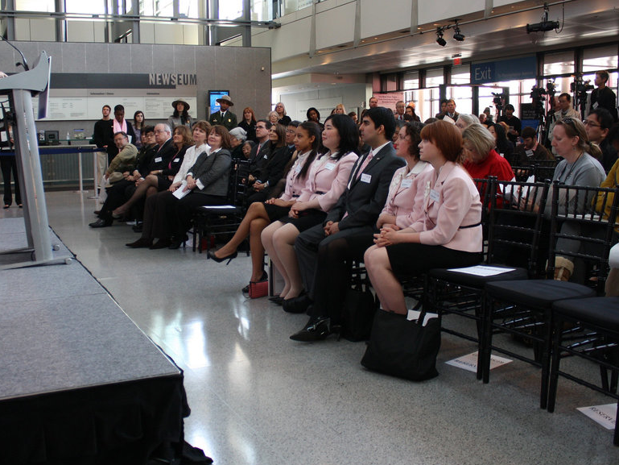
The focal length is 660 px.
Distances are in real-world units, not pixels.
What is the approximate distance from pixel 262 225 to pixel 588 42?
10748 millimetres

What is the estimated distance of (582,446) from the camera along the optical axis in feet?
7.55

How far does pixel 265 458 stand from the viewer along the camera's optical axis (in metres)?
2.16

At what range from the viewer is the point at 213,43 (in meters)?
14.1

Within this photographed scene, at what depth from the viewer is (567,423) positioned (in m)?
2.48

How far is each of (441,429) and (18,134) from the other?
2368 millimetres

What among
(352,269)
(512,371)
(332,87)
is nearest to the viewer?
(512,371)

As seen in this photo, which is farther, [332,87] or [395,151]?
[332,87]

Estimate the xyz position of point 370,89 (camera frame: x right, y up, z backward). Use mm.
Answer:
(1742, 4099, -19039)

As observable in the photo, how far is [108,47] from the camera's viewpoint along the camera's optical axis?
42.3ft

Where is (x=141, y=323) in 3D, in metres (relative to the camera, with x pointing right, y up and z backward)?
(-0.96, -0.52, -3.73)

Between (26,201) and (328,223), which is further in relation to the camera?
(328,223)

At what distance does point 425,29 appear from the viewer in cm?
1245

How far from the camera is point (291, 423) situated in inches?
95.9

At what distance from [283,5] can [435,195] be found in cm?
1363

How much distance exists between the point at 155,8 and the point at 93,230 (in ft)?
30.2

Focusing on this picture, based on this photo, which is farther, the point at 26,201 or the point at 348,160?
the point at 348,160

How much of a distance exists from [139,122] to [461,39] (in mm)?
5642

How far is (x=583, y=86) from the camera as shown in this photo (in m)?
10.3

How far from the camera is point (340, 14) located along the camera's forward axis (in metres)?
14.1

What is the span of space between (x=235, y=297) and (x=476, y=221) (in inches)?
71.8

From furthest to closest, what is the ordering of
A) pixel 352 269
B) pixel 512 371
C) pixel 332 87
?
pixel 332 87 → pixel 352 269 → pixel 512 371

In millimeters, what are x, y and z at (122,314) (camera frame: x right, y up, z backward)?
(-678, -298, -2376)
